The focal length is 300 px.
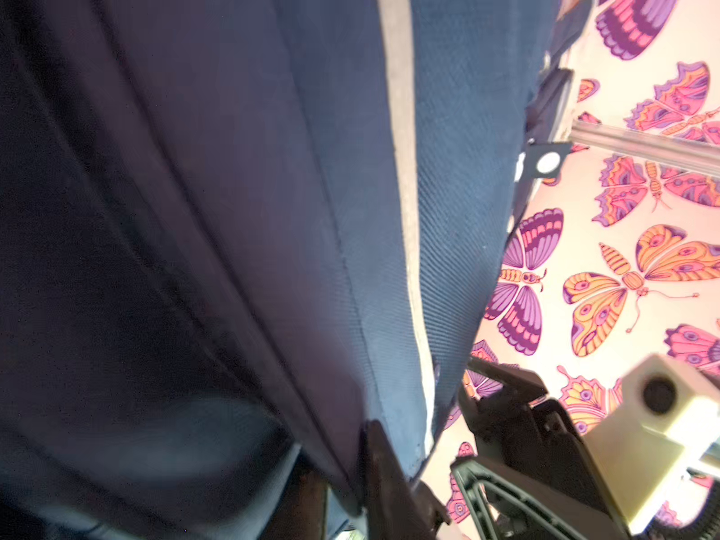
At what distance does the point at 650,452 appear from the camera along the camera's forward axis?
0.174m

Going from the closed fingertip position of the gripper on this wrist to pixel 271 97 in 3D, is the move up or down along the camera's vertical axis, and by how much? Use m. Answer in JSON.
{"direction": "up", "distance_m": 0.073}

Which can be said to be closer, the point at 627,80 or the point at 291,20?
the point at 291,20

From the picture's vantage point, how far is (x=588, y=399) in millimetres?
649

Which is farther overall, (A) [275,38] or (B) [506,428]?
(B) [506,428]

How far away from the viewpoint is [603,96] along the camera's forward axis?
63.5 centimetres

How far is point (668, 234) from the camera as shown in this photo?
645 mm

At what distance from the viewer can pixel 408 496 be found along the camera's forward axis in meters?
0.067

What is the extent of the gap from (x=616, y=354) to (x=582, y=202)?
319 mm

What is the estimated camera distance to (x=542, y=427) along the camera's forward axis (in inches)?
9.03

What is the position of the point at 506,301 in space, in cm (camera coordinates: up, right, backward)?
(-7.0, 35.3, -75.3)

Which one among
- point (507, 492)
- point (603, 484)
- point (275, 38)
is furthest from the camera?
point (603, 484)

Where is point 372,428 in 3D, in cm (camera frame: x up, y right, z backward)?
(-4.2, 0.3, -8.7)

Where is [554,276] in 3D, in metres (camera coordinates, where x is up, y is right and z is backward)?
(-0.012, 0.446, -0.720)

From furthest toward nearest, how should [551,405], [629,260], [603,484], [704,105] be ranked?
1. [629,260]
2. [704,105]
3. [551,405]
4. [603,484]

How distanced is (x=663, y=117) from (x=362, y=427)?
2.803ft

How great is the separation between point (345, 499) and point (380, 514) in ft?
0.042

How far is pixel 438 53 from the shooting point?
0.060m

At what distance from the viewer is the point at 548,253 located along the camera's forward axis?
2.406ft

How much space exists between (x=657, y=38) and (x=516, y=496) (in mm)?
682

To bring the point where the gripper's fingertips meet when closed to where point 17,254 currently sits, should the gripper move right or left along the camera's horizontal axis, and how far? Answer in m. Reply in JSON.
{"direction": "left", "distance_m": 0.046}

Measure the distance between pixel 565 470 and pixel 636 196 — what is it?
73.0 cm

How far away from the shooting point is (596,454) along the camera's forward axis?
203 millimetres

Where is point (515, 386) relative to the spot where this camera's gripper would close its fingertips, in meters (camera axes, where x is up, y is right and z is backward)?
(-0.031, 0.118, -0.134)

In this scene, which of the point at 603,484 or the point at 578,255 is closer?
the point at 603,484

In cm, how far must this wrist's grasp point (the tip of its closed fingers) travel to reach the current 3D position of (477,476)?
10.2

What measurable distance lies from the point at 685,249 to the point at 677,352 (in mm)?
191
